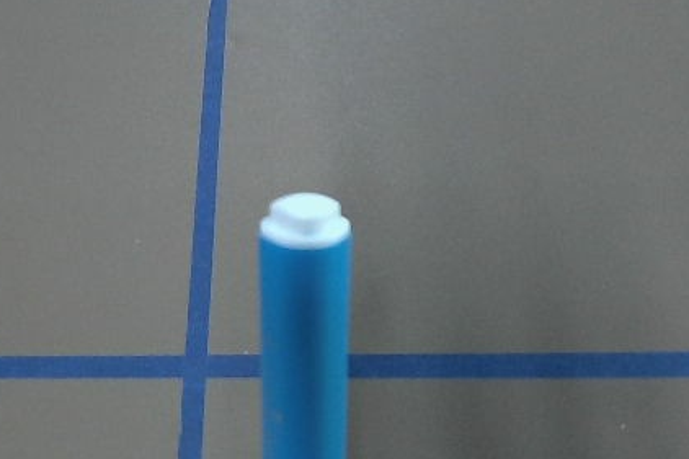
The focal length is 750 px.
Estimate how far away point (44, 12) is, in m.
0.429
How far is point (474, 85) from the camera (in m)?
0.360
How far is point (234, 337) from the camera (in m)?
0.326
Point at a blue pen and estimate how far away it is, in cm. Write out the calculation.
Location: (304, 232)
Edge pixels: (263, 392), (346, 392)
Apparent size = 346 - 263 = 83 px
Physical size: about 1.6 cm
Depth = focal length * physical size / apparent size = 750 * 1.6 / 83 = 14.5 cm
